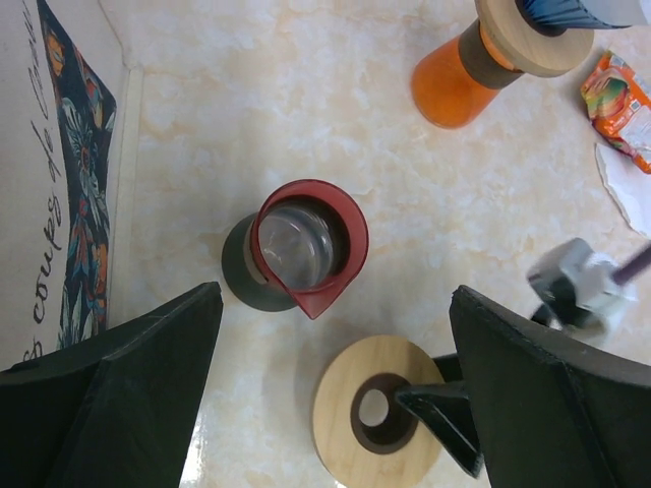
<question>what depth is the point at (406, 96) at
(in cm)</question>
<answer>44 cm</answer>
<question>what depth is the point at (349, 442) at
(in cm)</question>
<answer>30 cm</answer>
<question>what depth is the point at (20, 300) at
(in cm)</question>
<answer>13 cm</answer>
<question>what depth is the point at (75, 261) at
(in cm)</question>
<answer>19 cm</answer>
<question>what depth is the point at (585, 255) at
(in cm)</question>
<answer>22 cm</answer>
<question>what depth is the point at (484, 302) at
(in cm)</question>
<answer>12 cm</answer>
